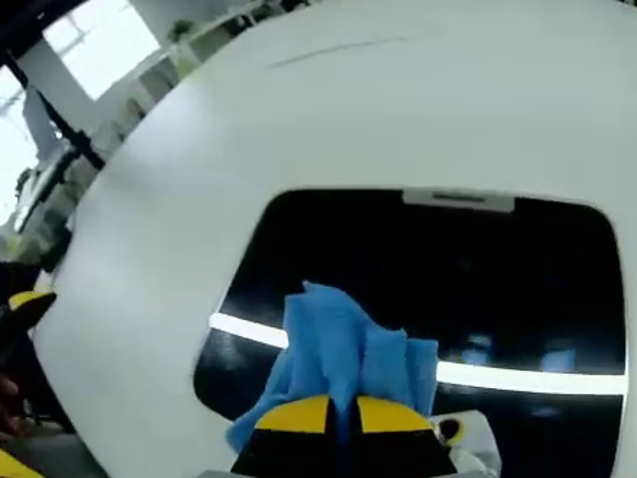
1. The surface at column 177, row 471 is it farther from camera than the surface at column 477, row 136? Reply YES or NO.
NO
2. how far away is the surface at column 245, row 372 from the camera in this shot
Reply in plain English.
15.2 centimeters from the camera.
3. The surface at column 380, row 129 vs the surface at column 529, row 197, which is nearer the lens? Reply in plain English.
The surface at column 529, row 197 is closer.
4. So how far away from us is the surface at column 366, row 174 in this picture? Reply in plain English.
Estimated at 21.2 centimeters.
5. i need the depth for the surface at column 575, row 128
Reply in plain English.
The camera is 16.4 centimeters from the surface at column 575, row 128.
